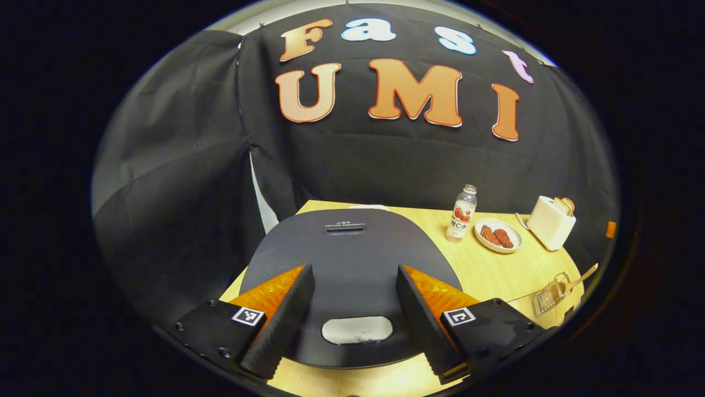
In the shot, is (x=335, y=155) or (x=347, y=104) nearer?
(x=347, y=104)

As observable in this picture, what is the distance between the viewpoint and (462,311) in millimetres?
63

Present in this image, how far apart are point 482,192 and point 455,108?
0.420 meters

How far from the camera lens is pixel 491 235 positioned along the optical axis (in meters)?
0.450

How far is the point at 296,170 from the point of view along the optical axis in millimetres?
857

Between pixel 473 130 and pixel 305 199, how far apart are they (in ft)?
2.972

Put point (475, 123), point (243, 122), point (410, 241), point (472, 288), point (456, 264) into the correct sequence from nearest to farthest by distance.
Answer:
point (410, 241) < point (472, 288) < point (456, 264) < point (475, 123) < point (243, 122)

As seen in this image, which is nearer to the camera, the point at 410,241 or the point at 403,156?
the point at 410,241

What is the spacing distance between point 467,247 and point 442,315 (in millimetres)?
489

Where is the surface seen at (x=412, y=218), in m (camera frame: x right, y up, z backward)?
(0.227, -0.073, -0.628)

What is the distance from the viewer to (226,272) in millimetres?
717

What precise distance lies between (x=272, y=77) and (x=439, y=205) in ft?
3.434

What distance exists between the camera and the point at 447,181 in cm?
65.2

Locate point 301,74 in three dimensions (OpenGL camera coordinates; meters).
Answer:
(-0.218, 0.620, -0.548)

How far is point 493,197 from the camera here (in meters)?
0.625

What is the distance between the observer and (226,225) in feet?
2.367

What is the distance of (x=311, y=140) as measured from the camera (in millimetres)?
724

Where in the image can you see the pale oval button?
(357, 329)
